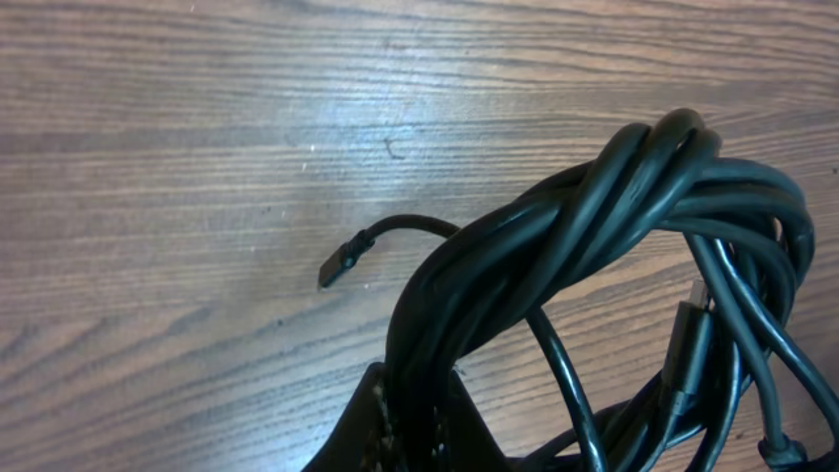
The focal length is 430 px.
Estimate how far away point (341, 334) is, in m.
0.24
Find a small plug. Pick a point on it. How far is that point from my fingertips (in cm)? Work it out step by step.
Where the fingertips would meet: pixel (416, 387), depth ≈ 9.5 cm
Small plug: pixel (342, 261), depth ≈ 23.4 cm
Ahead = object depth − fingertip depth = 23.4 − 9.5 = 13.9 cm
Right of the fingertips ≈ -4.2 cm
Down from the fingertips ≈ -2.0 cm
Straight-line distance = √(ahead² + right² + down²) = √(13.9² + (-4.2)² + (-2.0)²) = 14.7 cm
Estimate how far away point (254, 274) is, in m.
0.23
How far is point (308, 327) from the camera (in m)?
0.23
